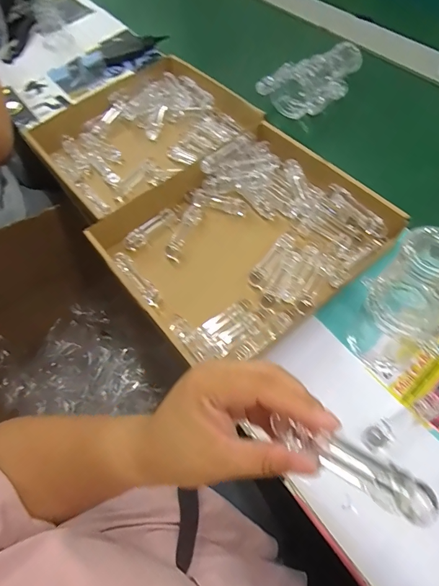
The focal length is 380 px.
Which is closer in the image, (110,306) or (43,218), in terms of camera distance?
(43,218)

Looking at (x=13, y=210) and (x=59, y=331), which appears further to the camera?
(x=59, y=331)

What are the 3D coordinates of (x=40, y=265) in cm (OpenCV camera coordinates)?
(-40.3, -6.2, 85.8)

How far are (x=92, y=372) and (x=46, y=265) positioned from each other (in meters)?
0.263

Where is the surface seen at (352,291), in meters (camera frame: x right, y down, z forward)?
(0.157, -0.002, 0.449)

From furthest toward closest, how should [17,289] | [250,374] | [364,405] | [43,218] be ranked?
[17,289] > [43,218] > [364,405] > [250,374]

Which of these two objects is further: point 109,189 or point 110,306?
point 110,306

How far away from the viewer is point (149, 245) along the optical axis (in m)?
0.541

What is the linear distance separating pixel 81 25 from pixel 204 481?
1105 millimetres

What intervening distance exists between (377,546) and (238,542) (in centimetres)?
16.7

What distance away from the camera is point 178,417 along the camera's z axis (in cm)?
22.8

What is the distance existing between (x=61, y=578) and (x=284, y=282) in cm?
35.3

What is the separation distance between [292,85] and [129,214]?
0.381 meters

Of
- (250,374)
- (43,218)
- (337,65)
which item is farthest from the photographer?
(43,218)

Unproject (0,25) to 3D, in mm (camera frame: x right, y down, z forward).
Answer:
(-437, -533, 758)

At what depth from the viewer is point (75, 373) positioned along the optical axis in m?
0.855

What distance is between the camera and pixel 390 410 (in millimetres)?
389

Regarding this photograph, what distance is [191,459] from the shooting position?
224 mm

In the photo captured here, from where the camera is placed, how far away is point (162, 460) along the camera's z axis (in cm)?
23.1

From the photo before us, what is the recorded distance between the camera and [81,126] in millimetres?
689

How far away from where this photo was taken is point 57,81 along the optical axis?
32.44 inches

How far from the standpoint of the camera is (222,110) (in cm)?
66.7

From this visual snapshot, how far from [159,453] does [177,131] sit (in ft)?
1.920
